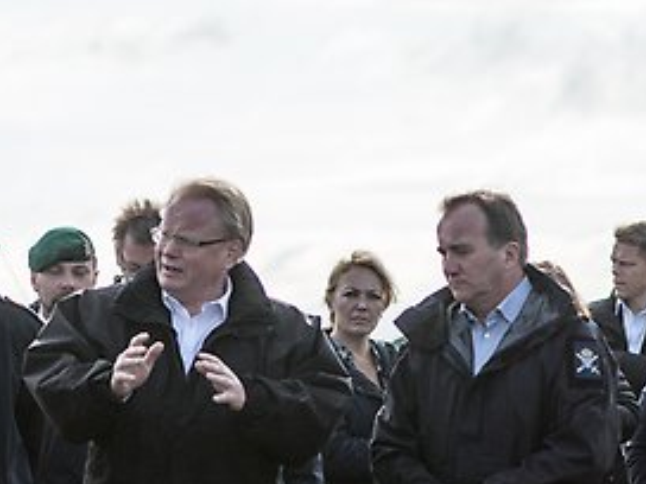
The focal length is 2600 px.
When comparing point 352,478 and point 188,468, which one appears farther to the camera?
point 352,478

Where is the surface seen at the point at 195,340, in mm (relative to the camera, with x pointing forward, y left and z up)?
(7836, 382, -297)

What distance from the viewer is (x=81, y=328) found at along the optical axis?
312 inches

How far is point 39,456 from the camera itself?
9.62 m

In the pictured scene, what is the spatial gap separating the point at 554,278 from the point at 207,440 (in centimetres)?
153

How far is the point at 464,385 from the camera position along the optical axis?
319 inches

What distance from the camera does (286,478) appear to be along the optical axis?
29.5ft

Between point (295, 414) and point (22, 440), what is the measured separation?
7.36 feet

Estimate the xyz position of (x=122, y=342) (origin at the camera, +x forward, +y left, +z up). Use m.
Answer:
(7.84, 0.60, -0.30)

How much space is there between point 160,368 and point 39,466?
1.99m

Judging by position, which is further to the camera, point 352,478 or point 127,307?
point 352,478

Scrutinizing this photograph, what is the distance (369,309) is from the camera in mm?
11062

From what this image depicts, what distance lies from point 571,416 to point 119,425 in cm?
138

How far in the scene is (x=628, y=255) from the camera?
13.0 m

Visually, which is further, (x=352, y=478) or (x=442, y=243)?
(x=352, y=478)

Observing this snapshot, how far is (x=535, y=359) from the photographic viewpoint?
8.03m

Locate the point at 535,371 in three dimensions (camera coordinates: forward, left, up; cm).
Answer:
(802, -65, -40)

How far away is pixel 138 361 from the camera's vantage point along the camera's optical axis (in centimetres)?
737

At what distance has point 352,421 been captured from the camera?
10811 millimetres

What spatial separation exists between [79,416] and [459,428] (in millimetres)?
1231

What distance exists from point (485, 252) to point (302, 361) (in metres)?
0.67
